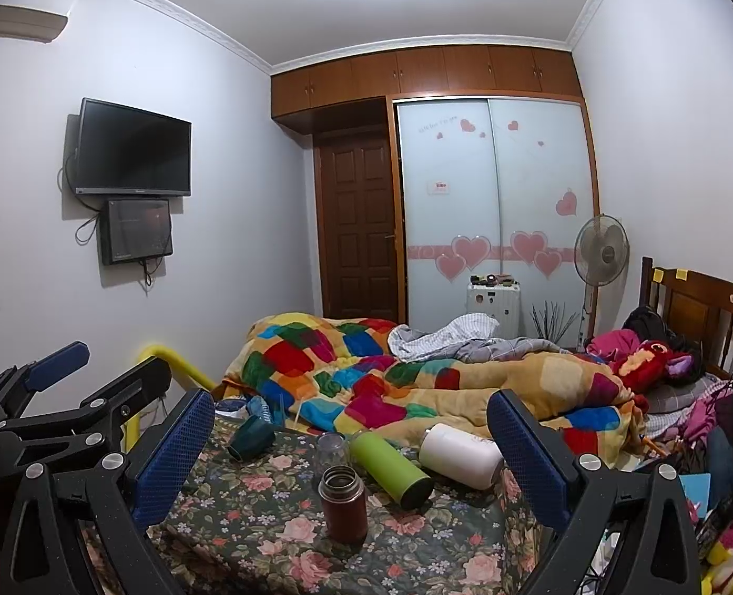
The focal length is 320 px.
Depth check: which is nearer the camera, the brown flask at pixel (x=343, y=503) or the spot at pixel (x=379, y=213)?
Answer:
The brown flask at pixel (x=343, y=503).
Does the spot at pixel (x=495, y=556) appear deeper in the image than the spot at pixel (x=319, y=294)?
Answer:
No.
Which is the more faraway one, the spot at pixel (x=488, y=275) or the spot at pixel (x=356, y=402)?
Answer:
The spot at pixel (x=488, y=275).
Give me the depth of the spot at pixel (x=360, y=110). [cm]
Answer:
245 cm.
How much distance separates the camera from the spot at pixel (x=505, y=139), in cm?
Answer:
204 cm.
